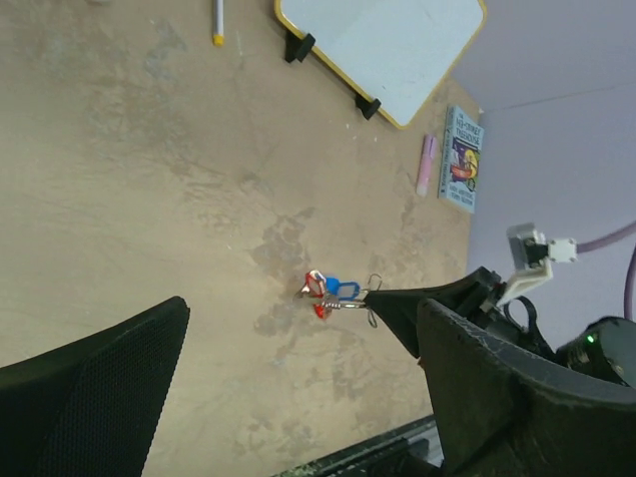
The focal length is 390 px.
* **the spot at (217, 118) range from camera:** 16 inches
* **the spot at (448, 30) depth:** 22 inches
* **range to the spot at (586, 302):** 31 inches
